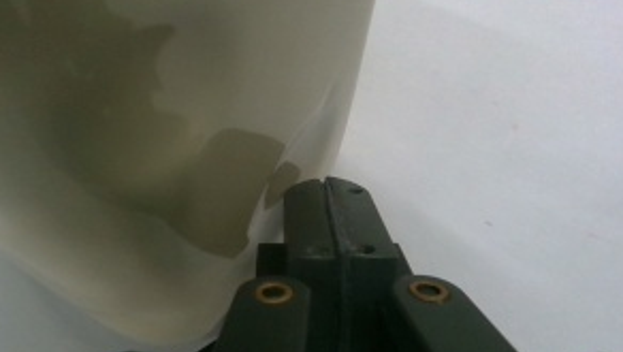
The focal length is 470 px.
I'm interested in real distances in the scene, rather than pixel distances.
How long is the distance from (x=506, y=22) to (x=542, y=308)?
0.110m

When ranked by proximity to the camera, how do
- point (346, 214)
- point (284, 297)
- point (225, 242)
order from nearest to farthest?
point (284, 297) → point (346, 214) → point (225, 242)

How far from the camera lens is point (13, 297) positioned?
115mm

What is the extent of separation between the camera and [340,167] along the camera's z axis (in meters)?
0.136

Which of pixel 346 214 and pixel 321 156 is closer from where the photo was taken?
pixel 346 214

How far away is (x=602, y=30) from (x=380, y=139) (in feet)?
0.341

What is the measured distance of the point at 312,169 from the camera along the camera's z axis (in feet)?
0.430

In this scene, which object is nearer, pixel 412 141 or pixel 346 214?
pixel 346 214

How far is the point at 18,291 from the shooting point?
116 millimetres

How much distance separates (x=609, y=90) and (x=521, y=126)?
0.039 meters

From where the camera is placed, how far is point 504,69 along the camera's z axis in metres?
0.170

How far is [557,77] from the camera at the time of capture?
0.557ft

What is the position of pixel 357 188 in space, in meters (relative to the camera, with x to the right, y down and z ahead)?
(0.010, 0.003, 0.104)

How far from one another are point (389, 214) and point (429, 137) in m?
0.032

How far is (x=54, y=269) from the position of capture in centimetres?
10.3

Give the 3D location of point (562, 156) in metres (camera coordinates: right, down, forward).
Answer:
(0.079, -0.006, 0.152)

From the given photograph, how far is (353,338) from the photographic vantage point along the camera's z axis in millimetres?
76

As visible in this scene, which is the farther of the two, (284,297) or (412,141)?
(412,141)

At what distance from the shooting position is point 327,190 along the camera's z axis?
10.4cm

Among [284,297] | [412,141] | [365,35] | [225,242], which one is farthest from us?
[365,35]

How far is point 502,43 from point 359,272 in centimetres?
13.5

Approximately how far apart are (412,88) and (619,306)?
88 millimetres

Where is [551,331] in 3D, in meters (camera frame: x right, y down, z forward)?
(0.062, 0.040, 0.123)
